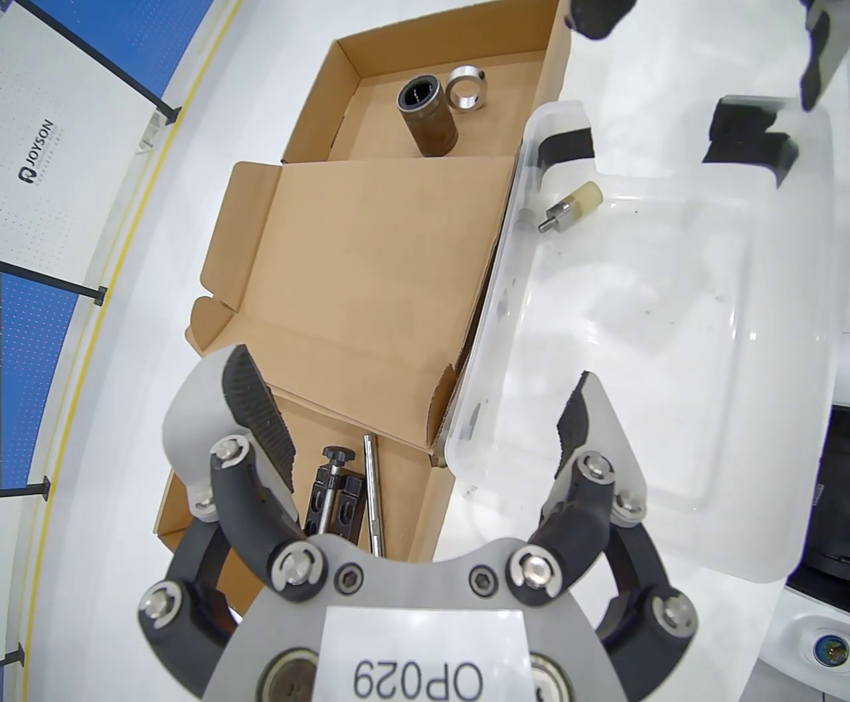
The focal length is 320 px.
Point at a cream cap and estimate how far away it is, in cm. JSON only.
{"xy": [575, 206], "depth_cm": 29.2}
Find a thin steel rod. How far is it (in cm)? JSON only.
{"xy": [372, 492], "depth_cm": 32.3}
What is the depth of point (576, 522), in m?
0.07
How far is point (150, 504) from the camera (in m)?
1.52
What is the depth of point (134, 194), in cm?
222.4
